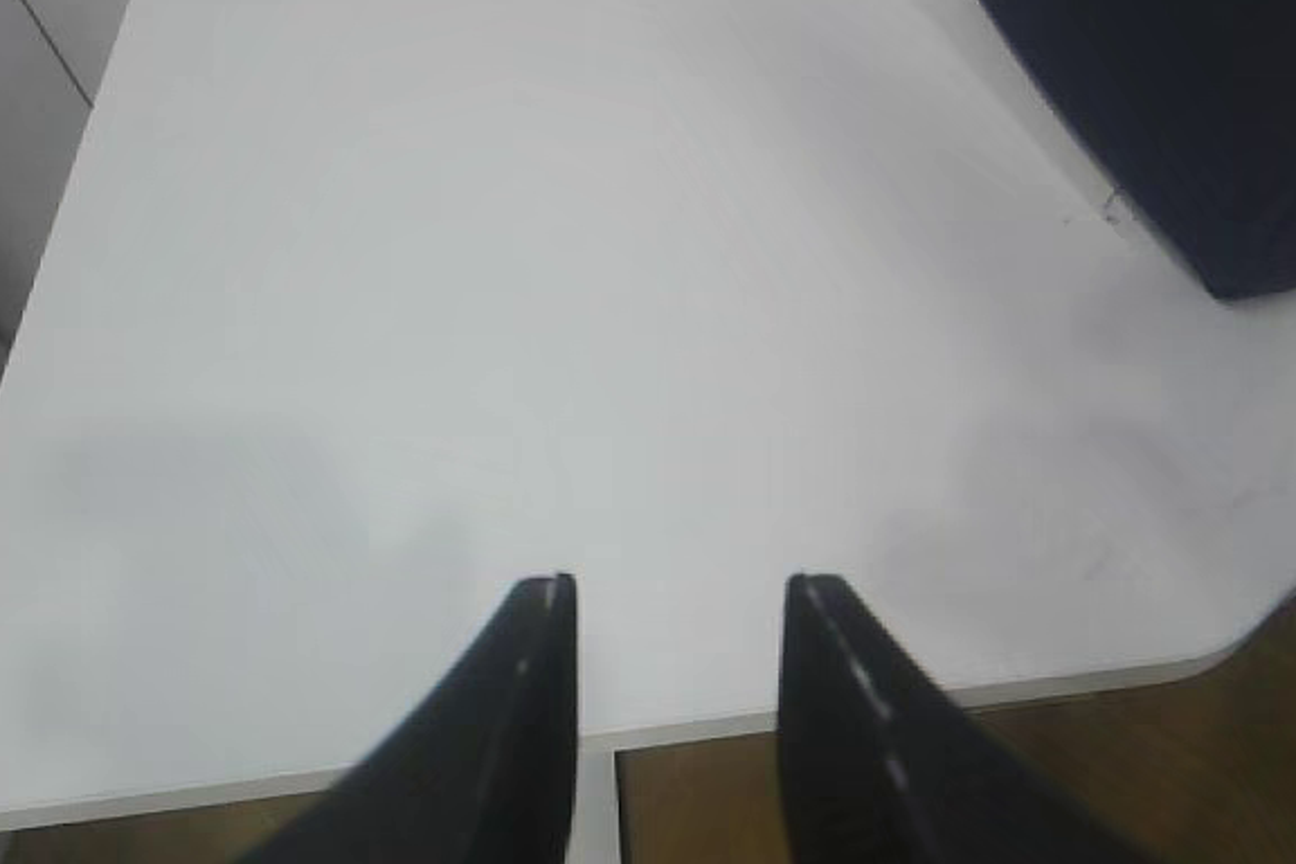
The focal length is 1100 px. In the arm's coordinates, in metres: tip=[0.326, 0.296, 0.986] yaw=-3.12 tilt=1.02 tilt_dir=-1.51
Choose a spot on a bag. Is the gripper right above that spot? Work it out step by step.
Bag: at (1198, 64)
Where the gripper would land: below the picture
Error right in the picture ≈ 0.165 m
Error up in the picture ≈ 0.259 m
Picture right, in the arm's axes = (cos(yaw), sin(yaw)) = (cos(-3.12), sin(-3.12)) = (-1.000, -0.022)
Picture up, in the arm's axes = (-sin(yaw), cos(yaw)) = (0.022, -1.000)
Move = error right · picture right + error up · picture up = 0.165 · (-1.000, -0.022) + 0.259 · (0.022, -1.000) = (-0.159, -0.263) m
Target = tip + move = (0.326, 0.296) + (-0.159, -0.263) = (0.167, 0.033) m
Length of the move = √((-0.159)² + (-0.263)²) = 0.307 m
Lined up (within 0.02 m)? 0.307 ≥ 0.02, so no
